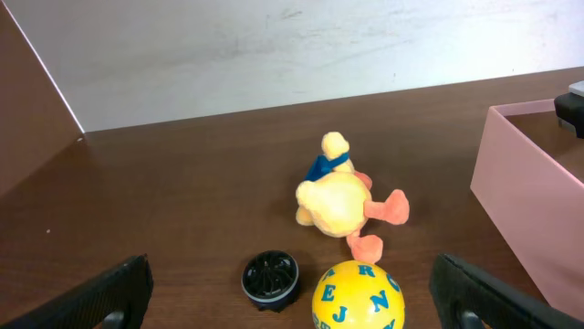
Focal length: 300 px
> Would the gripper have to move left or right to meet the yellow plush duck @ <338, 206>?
Should be right.
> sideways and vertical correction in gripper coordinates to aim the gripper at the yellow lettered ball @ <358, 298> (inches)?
It's 2 inches right and 4 inches down in the gripper's frame.
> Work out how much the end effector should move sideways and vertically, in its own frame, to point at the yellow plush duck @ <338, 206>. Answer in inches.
The sideways and vertical offset from the gripper's axis to the yellow plush duck @ <338, 206> is 2 inches right and 4 inches down.
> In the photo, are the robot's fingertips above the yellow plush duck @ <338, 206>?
No.
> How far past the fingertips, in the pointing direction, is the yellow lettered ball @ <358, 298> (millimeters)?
About 74 millimeters, forward only.
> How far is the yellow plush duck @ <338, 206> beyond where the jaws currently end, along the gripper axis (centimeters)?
Approx. 17 centimeters.
